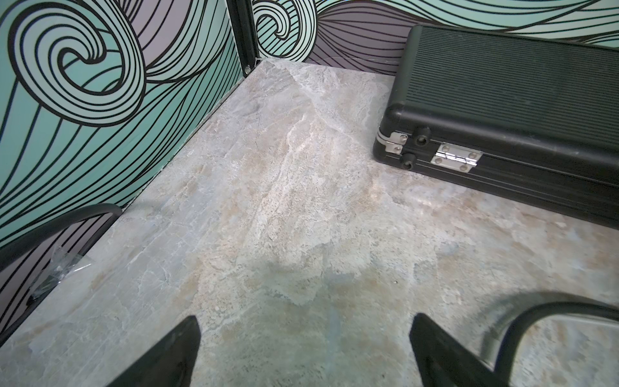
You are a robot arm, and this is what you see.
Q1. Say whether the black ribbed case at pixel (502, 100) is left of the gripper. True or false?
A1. false

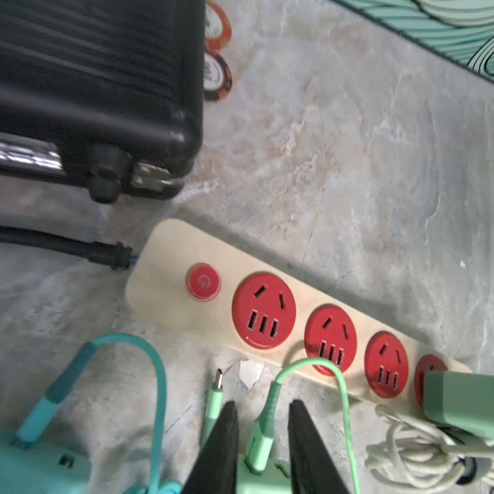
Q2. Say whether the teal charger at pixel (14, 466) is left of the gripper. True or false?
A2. true

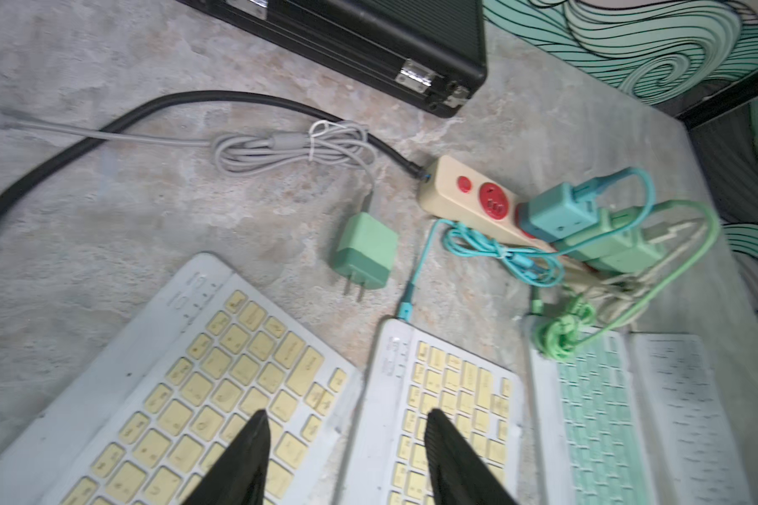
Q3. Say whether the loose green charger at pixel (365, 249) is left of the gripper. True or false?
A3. false

